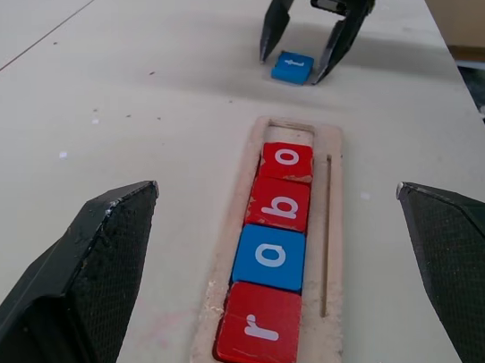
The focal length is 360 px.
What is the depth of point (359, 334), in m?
0.15
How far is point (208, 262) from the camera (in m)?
0.17
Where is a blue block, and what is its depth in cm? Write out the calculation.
Position in the image: (268, 260)
Opposite edges: (237, 252), (303, 262)
Apparent size = sqrt((303 - 237)**2 + (262 - 252)**2) = 67 px
Actual size ~ 3.1 cm
Distance = focal length * actual size / apparent size = 360 * 3.1 / 67 = 16.7 cm
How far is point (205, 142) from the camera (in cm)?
23.3
